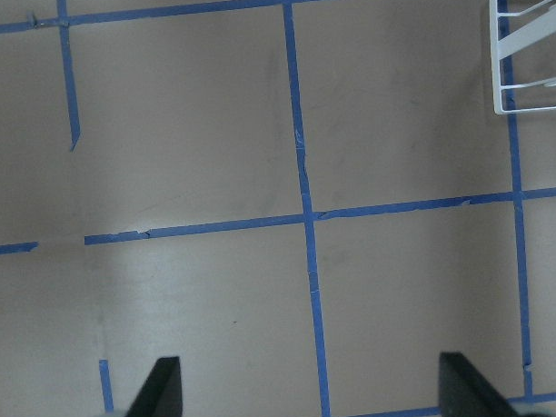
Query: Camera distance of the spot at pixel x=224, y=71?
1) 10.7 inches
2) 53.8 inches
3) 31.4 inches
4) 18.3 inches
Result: 4
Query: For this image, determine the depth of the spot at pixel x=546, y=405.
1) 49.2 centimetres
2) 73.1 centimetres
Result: 1
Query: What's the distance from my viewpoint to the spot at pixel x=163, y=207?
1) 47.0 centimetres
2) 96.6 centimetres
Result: 1
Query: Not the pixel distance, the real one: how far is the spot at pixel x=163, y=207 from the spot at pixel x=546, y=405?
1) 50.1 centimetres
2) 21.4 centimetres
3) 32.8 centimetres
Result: 1
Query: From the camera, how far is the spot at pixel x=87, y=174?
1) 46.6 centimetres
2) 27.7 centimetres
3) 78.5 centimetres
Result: 1
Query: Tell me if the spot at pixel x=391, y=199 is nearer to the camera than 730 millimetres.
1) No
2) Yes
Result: 2
